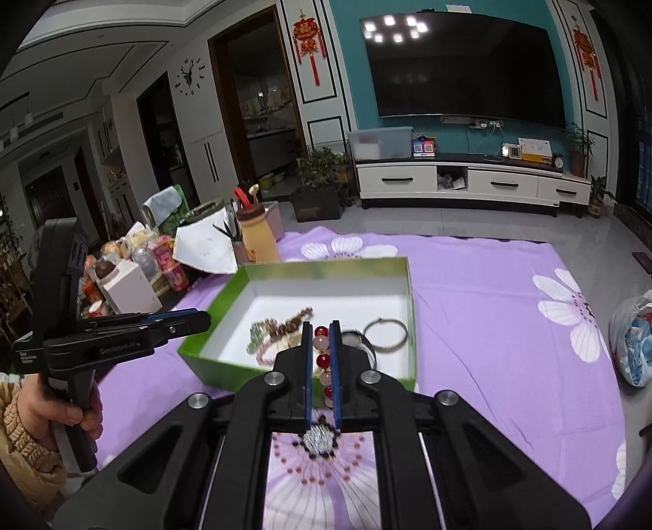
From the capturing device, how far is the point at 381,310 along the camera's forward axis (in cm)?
36.7

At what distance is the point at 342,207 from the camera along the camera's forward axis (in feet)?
6.309

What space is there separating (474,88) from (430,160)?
757 millimetres

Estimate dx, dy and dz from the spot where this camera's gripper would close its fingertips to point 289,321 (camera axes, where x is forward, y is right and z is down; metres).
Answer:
(0.237, -0.050, 0.048)

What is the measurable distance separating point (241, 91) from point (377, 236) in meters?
4.161

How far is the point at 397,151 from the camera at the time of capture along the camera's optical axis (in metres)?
1.609

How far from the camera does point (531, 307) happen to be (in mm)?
288

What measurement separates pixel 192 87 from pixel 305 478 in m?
3.290

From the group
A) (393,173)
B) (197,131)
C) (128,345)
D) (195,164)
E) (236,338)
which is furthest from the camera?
(195,164)

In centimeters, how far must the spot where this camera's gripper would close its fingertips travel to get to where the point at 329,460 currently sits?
17.0

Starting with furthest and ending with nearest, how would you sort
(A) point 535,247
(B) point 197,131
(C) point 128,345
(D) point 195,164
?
1. (D) point 195,164
2. (B) point 197,131
3. (A) point 535,247
4. (C) point 128,345

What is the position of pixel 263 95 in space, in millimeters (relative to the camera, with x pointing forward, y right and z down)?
(3421, -994, -2836)

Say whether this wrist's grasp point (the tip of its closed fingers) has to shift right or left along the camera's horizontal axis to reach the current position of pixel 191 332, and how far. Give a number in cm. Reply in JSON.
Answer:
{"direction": "left", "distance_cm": 10.9}

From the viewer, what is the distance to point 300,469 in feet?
0.615

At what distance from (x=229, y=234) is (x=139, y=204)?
3518mm

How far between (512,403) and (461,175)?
184.2 centimetres

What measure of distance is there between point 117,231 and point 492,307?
5042 mm

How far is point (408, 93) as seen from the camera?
151.9cm

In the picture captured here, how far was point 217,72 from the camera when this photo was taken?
1.908 m

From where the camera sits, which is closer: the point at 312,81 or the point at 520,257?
the point at 520,257

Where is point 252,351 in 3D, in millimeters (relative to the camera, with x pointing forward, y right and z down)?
(340, -101, 126)

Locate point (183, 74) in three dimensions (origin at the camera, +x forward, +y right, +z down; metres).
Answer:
(1.988, -1.651, -2.273)

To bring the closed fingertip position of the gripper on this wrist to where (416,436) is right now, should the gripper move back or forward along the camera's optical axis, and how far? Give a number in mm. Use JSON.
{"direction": "back", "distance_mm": 78}

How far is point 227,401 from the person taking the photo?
7.0cm

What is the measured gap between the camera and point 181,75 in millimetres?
2000

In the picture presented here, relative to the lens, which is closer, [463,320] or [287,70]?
[463,320]
